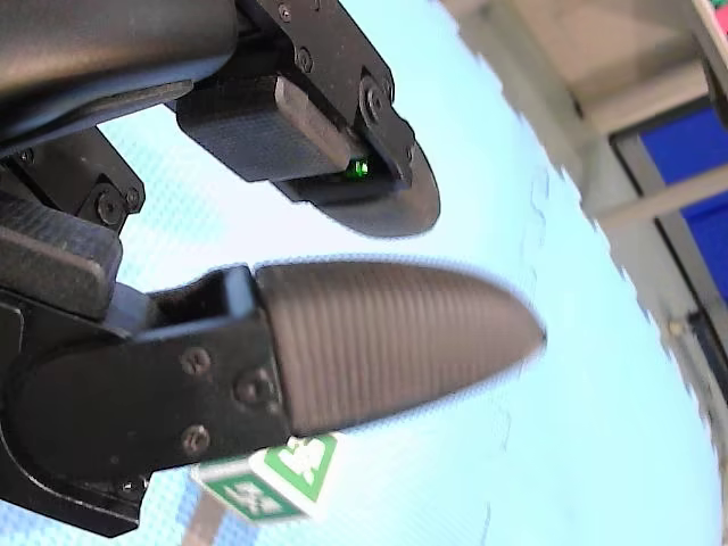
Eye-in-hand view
<question>How far back from the lens is the spot at pixel 590,480?</question>
<answer>0.46 meters</answer>
<question>how far the spot at pixel 534,59 from the spot at pixel 564,228</question>
<answer>1.87 meters</answer>
<question>What distance is the spot at pixel 534,59 from the camera at?</question>
<answer>2.20 meters</answer>
